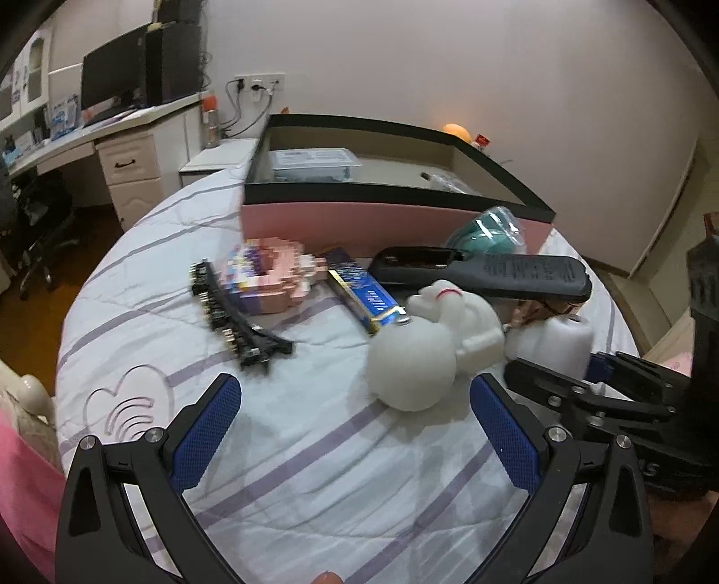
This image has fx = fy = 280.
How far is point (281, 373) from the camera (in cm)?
13.4
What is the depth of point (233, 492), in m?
0.089
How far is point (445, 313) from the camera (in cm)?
12.7
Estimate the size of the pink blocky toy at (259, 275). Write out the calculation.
Physical size ≈ 6.4 cm
Endpoints: (222, 279), (327, 270)
Size in the image = √((327 − 222)² + (279 − 270)²) = 105 px
